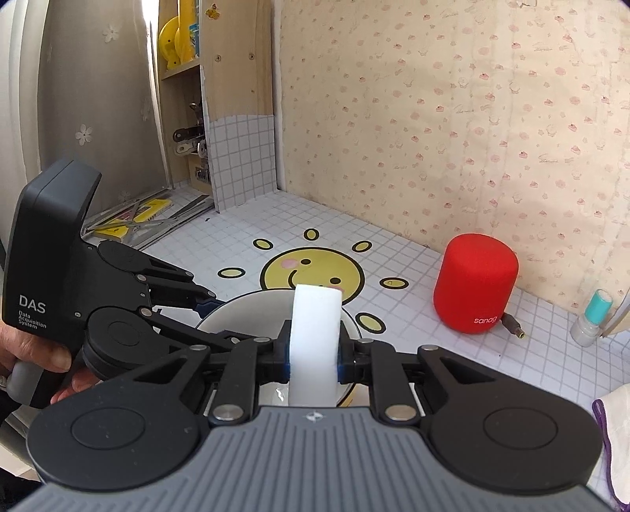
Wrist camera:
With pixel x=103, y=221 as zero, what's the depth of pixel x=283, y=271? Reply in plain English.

-9.9cm.

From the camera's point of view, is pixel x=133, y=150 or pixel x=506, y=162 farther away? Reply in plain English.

Pixel x=133, y=150, it's more distant.

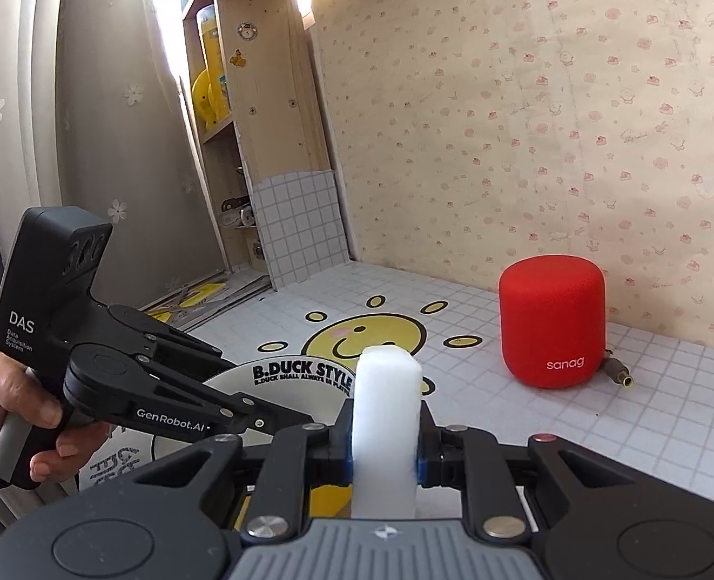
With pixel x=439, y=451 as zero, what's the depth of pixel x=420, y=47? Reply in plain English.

28.5cm.

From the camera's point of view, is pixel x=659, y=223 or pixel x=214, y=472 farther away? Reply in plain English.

Pixel x=659, y=223, it's more distant.

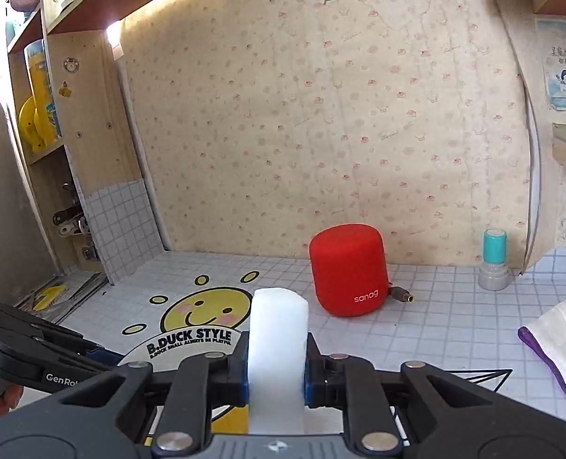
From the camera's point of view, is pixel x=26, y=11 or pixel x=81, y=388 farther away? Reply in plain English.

Pixel x=26, y=11, it's more distant.

